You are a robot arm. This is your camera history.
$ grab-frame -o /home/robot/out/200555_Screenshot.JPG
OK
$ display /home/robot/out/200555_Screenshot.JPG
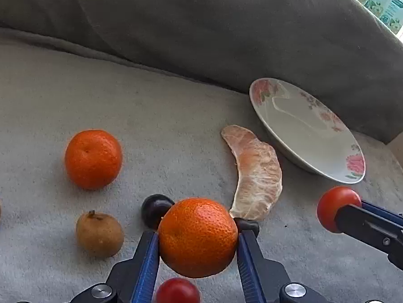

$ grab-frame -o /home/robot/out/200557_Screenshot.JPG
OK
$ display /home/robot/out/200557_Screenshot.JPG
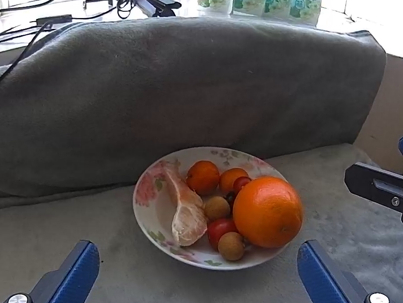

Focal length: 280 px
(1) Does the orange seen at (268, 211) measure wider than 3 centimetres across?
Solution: yes
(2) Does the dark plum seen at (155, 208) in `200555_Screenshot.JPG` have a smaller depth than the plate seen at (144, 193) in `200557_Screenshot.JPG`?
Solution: yes
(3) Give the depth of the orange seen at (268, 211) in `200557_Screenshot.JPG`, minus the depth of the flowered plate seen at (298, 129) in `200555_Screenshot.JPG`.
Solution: -12.6 centimetres
